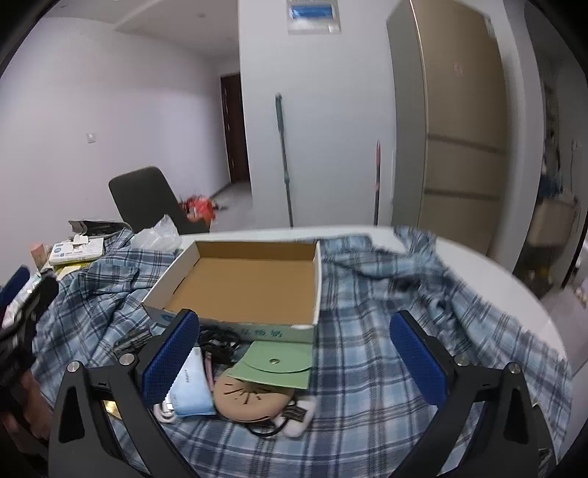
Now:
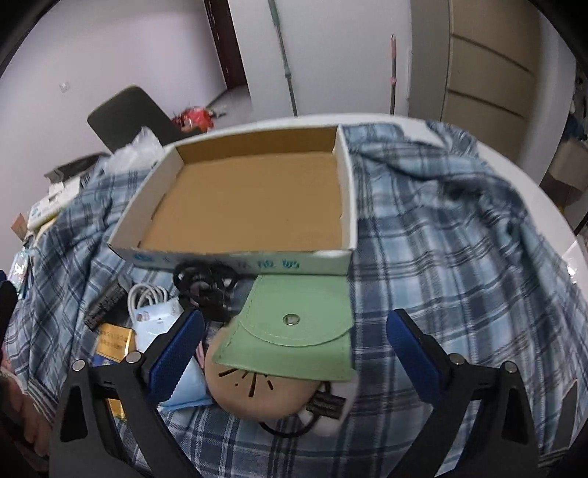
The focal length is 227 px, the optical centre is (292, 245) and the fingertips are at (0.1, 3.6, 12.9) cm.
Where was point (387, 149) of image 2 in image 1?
[352, 258]
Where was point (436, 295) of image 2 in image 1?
[376, 355]
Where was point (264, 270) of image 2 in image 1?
[258, 337]
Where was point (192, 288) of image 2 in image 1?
[208, 343]
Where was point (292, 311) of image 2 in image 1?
[275, 357]
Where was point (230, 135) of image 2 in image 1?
[238, 241]
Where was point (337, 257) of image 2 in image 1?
[306, 329]
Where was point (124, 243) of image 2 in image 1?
[153, 304]
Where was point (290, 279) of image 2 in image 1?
[275, 343]
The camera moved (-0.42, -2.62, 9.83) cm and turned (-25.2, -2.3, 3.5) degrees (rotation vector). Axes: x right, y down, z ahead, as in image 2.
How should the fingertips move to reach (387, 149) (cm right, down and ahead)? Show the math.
Same point in image 1: (352, 258)
Lens distortion: too large to triangulate
Depth ≈ 24.5 cm
Right of the camera ≈ 11.7 cm
Down from the camera ≈ -12.0 cm
From the fingertips = (right, down, depth) − fingertips = (11.7, -12.0, 24.5) − (0.1, 3.6, 12.9) = (11.6, -15.6, 11.6) cm
Would closing now pinch that exact spot? no
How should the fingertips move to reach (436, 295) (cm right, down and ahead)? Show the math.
Same point in image 1: (376, 355)
Lens distortion: too large to triangulate
Depth ≈ 14.8 cm
Right of the camera ≈ 11.2 cm
Down from the camera ≈ 3.9 cm
From the fingertips = (right, down, depth) − fingertips = (11.2, 3.9, 14.8) − (0.1, 3.6, 12.9) = (11.1, 0.3, 1.9) cm
Would closing now pinch that exact spot? no
